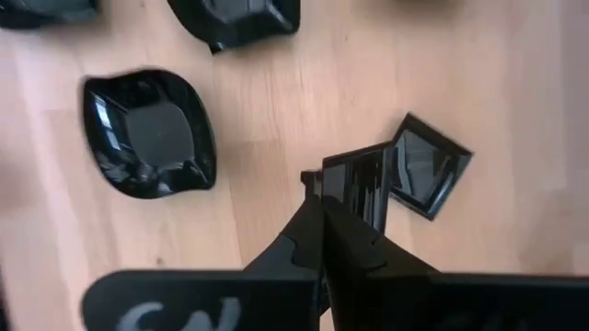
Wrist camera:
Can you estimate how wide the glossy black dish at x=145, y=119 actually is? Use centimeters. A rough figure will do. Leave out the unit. 8
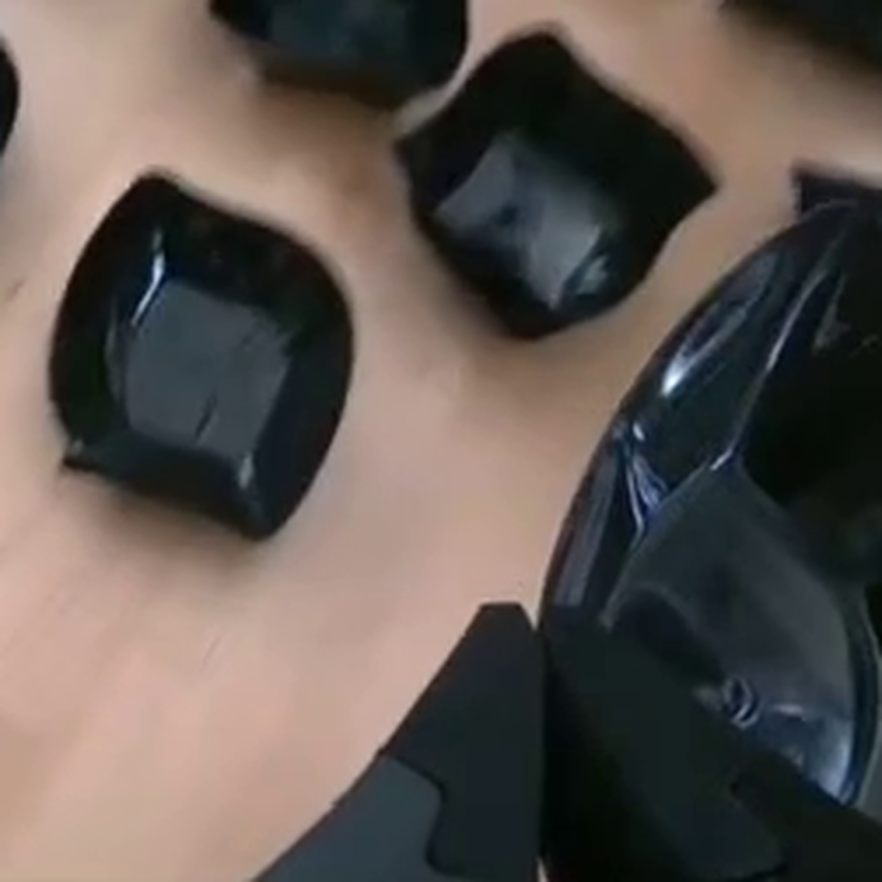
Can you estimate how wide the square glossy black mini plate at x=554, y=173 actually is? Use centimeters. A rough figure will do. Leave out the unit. 10
